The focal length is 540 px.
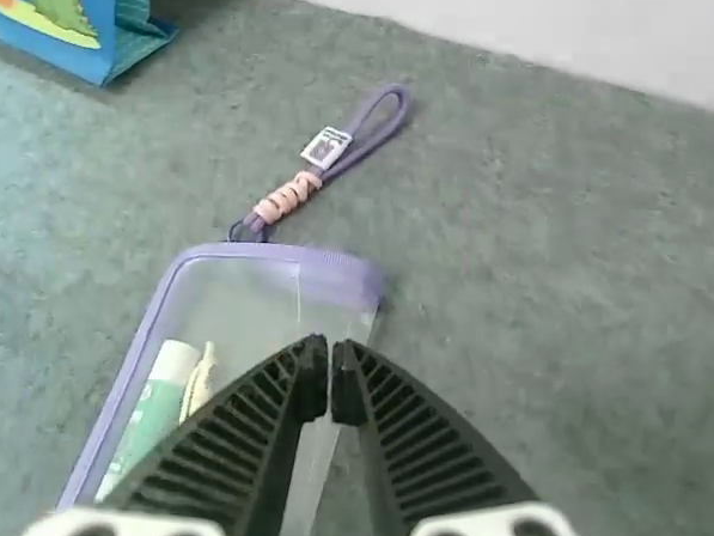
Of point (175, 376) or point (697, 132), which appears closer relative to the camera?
point (175, 376)

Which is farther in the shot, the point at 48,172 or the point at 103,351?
the point at 48,172

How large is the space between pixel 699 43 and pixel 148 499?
36.8 cm

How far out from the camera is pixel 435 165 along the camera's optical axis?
1.160 feet

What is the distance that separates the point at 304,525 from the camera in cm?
25.3

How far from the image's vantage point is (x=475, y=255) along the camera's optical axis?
31.6cm

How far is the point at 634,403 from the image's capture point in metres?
0.262

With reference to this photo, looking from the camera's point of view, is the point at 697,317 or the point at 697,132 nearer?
the point at 697,317

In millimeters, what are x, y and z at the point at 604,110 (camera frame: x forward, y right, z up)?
(360, 167, 106)

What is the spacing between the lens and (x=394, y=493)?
84 mm

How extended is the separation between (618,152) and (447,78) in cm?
13.1

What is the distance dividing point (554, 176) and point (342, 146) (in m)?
0.141

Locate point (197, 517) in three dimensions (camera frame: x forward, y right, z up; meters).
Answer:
(0.076, -0.022, -0.035)

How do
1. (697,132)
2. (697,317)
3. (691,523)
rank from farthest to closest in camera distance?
1. (697,132)
2. (697,317)
3. (691,523)

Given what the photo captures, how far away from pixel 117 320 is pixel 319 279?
0.121 metres

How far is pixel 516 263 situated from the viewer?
1.016ft

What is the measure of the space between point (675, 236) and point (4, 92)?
50.3 centimetres

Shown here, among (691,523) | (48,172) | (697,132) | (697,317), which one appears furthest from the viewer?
(48,172)

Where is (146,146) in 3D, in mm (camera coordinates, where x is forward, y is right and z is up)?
(393, -151, 87)

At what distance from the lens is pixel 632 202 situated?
321 millimetres

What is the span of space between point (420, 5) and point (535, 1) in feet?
0.278

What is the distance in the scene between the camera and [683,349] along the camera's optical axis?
0.273 meters

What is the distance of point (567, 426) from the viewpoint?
0.261 metres
